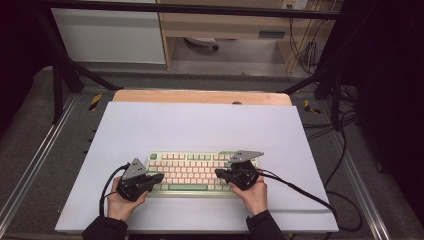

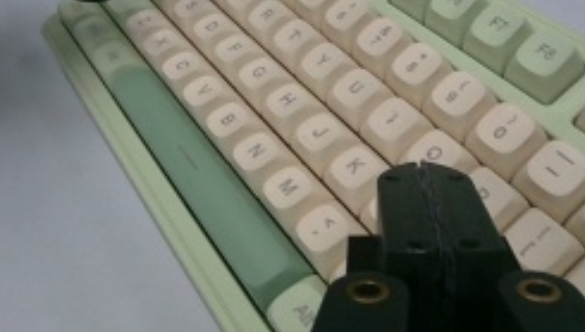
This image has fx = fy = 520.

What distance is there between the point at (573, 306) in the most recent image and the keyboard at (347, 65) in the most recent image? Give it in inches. Approximately 5.2 inches.
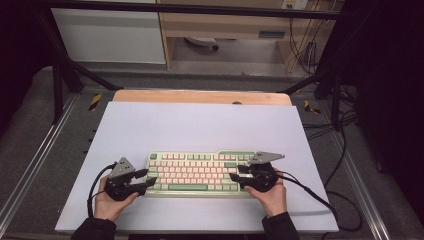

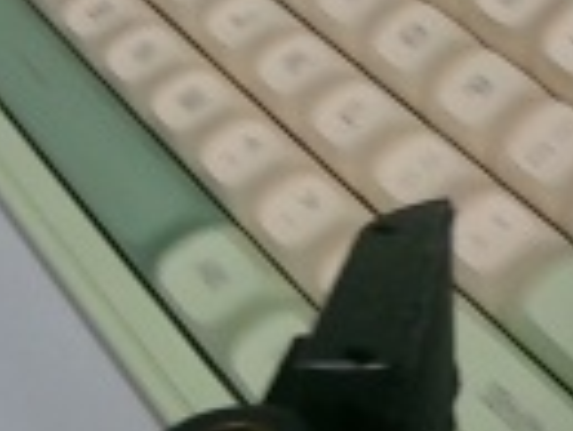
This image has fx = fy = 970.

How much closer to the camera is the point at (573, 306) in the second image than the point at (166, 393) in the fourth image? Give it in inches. 4.4 inches.
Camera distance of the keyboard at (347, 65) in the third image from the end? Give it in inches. Approximately 7.0 inches.
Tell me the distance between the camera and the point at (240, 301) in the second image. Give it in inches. Approximately 5.9 inches.
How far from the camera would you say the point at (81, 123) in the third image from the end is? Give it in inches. Approximately 9.9 inches.
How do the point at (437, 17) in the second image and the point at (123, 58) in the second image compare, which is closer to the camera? The point at (437, 17) in the second image.
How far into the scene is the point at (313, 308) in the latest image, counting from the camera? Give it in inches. Approximately 6.5 inches.
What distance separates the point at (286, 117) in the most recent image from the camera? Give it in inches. Approximately 7.5 inches.
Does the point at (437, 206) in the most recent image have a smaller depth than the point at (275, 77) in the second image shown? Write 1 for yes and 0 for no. 1
